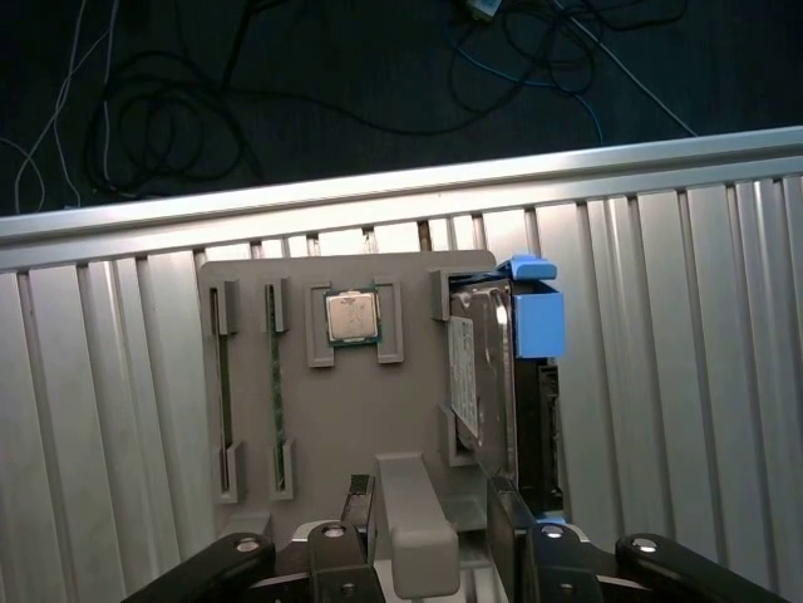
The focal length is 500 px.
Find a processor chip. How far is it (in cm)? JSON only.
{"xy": [353, 310], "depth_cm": 33.5}
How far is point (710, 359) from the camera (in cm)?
37.6
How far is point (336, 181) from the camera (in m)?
0.35
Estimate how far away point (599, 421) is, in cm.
36.9
